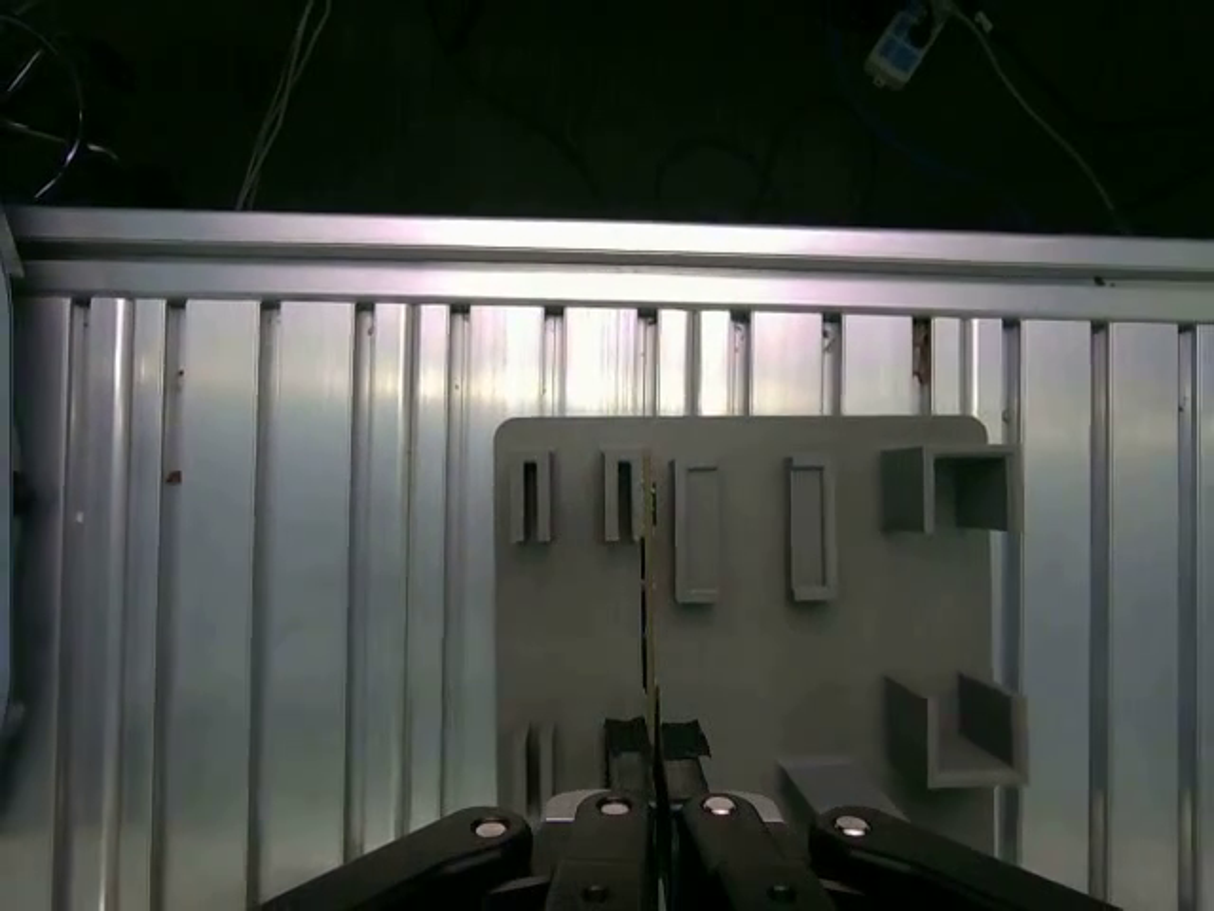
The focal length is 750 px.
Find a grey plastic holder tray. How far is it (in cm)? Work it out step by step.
Location: (816, 625)
Opposite edges: (497, 632), (989, 632)
Size in the image = 989 − 497 = 492 px
True size ≈ 20.5 cm
Distance = focal length × true size ÷ size in the image = 750 × 20.5 ÷ 492 = 31.2 cm
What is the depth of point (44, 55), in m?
1.069
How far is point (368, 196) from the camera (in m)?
1.142
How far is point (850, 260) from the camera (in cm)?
32.3
